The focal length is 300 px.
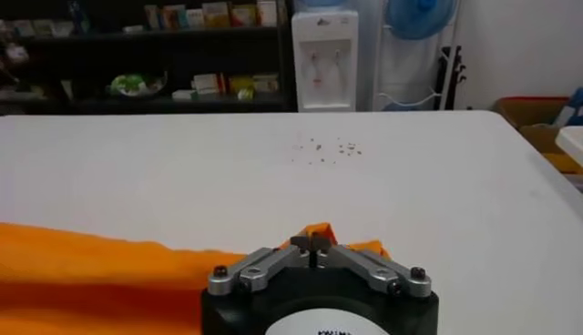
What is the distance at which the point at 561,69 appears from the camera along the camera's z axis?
161.0cm

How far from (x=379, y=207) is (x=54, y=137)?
27.16 inches

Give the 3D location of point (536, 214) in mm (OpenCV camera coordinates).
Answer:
(281, 53, 344)

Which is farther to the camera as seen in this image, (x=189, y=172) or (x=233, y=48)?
(x=233, y=48)

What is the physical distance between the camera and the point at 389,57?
1722 mm

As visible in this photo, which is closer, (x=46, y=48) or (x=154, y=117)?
(x=154, y=117)

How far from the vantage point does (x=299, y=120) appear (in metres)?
0.611

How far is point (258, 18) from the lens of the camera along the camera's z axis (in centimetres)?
159.7

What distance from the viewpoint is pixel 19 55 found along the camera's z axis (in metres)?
1.581

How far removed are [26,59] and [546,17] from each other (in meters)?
2.708

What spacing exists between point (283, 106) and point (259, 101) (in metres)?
0.140

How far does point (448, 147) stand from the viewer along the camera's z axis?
0.480 m

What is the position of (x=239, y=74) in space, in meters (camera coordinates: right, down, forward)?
(-0.351, -0.595, 1.874)

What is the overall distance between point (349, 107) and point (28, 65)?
1.709 metres

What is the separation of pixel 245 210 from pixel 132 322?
17.1 cm

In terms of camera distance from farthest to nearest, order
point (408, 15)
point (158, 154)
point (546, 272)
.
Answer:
1. point (408, 15)
2. point (158, 154)
3. point (546, 272)

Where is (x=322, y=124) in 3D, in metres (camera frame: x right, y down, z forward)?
(0.053, -0.087, 0.587)

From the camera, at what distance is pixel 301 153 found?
0.502 meters

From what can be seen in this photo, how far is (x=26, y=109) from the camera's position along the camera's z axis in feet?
6.921

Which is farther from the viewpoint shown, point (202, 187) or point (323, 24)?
point (323, 24)

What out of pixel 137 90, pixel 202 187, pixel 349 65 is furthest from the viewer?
pixel 137 90

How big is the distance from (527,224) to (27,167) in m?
0.781

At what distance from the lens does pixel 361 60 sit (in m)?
1.728
